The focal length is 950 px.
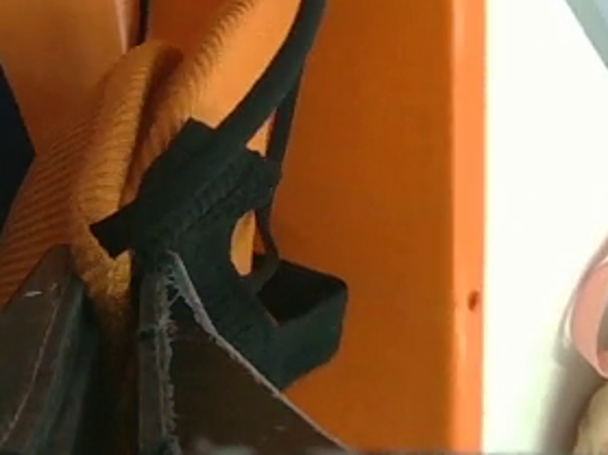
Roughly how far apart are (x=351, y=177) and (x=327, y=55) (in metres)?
0.034

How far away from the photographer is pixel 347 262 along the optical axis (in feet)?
0.888

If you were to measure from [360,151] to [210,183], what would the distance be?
0.413 ft

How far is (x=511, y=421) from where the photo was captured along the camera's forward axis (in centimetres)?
53.2

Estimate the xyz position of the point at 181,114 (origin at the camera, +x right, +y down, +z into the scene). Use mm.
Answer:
(-18, -17, 137)

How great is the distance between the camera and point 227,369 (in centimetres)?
9.5

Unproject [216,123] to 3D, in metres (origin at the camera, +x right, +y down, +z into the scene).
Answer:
(-0.013, -0.016, 0.141)

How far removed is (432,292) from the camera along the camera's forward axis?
0.857 ft

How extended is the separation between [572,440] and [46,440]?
0.541m

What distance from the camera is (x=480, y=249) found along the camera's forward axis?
26.2 cm

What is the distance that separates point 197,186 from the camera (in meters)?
0.133

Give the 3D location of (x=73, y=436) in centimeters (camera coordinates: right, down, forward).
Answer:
(-2.3, 2.0, 9.1)

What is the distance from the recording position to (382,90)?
0.250 metres

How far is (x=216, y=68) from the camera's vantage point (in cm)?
14.5

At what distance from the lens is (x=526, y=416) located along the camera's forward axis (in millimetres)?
546

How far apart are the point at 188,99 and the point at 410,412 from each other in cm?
16.1
